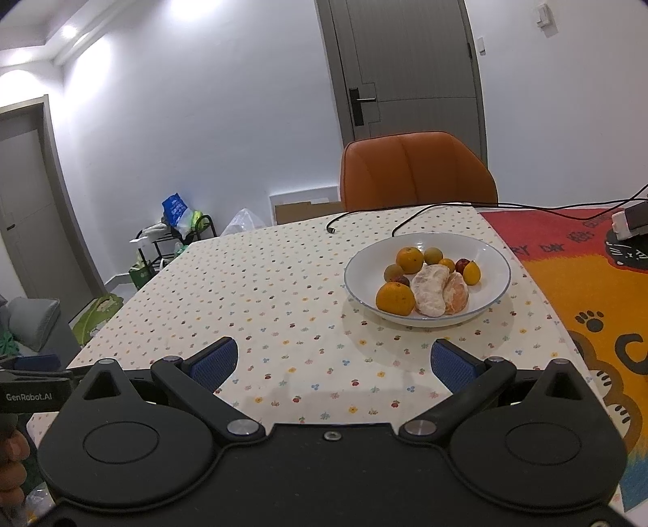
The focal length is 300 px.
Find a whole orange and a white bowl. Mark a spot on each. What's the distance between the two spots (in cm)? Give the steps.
Whole orange: pixel (410, 258), depth ~ 40.3 cm
White bowl: pixel (363, 273), depth ~ 40.3 cm
Gap across the image ~ 6.7 cm
Depth gap = 40.3 - 40.3 = 0.0 cm
Straight-line distance = sqrt(gap across the image**2 + depth gap**2) = sqrt(6.7**2 + 0.0**2) = 6.7 cm
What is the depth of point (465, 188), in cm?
80.3
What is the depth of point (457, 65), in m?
1.403
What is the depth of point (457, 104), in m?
1.526
